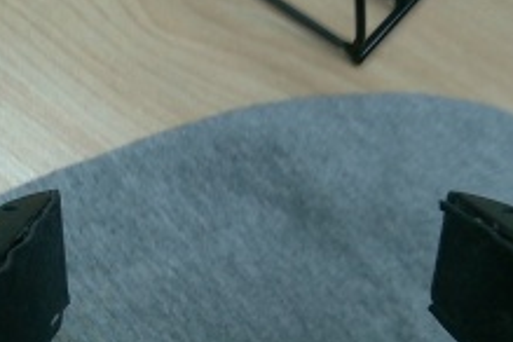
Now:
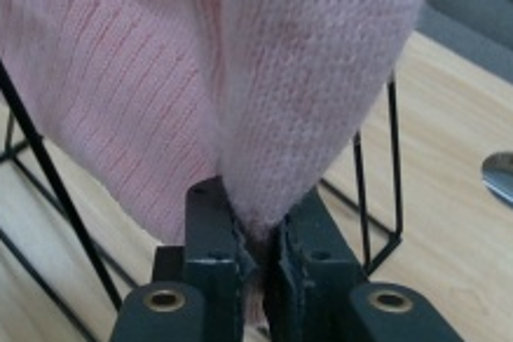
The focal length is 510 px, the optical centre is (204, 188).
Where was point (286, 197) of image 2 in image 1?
moved
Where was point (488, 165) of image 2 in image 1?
out of view
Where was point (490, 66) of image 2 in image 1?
out of view
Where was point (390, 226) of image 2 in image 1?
out of view
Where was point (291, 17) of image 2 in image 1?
out of view
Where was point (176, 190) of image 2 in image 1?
out of view
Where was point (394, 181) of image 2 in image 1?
out of view
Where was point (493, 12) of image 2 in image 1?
out of view
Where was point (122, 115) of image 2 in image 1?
out of view
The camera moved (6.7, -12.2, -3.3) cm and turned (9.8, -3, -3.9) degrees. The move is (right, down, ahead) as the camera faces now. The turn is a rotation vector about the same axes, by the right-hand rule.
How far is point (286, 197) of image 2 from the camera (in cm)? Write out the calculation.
Same point in image 1: it moved, so can't triangulate
Depth ≈ 9.1 cm
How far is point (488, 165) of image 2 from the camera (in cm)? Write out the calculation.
Same point in image 1: out of view, so can't triangulate
Depth ≈ 32.1 cm
